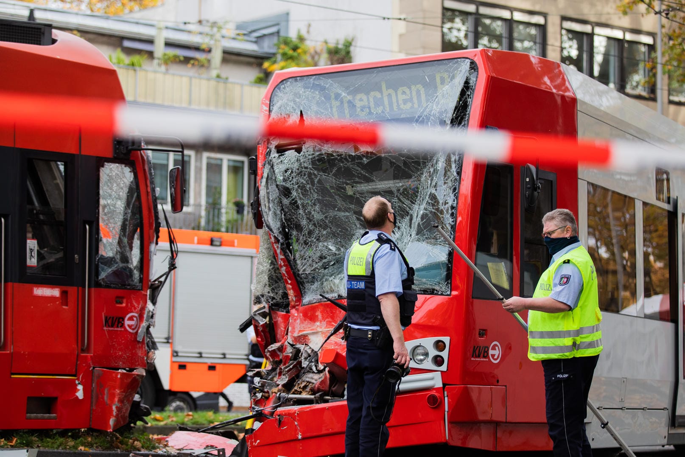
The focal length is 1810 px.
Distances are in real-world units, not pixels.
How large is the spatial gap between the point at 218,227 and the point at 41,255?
3285 cm

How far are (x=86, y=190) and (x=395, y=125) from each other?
139 inches

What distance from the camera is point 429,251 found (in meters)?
14.3

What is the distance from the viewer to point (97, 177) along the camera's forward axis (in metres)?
17.4

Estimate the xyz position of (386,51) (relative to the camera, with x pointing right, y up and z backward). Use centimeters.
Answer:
(119, 478, -4884)

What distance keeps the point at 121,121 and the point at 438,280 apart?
17.5ft

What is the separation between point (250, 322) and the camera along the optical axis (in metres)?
17.7

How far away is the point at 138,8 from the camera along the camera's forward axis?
64.7 meters

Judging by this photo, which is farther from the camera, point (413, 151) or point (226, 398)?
point (226, 398)

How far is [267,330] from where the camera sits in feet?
57.1

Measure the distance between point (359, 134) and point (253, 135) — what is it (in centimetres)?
175

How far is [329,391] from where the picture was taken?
46.9 feet

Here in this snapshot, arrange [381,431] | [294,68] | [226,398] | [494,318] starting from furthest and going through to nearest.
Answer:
[226,398]
[294,68]
[494,318]
[381,431]

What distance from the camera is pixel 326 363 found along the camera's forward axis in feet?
46.4

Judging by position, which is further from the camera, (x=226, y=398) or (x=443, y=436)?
(x=226, y=398)

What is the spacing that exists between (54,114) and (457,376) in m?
5.96

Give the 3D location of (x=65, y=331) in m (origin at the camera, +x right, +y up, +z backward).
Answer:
(-2.53, -0.94, -16.53)

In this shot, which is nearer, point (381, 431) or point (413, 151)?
point (381, 431)

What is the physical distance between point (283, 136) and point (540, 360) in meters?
4.52

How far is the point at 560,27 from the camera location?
52344 millimetres

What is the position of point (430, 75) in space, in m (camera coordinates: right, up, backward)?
(0.72, 1.26, -14.91)

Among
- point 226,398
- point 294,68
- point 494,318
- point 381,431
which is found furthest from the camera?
point 226,398

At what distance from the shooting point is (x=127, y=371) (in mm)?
18047
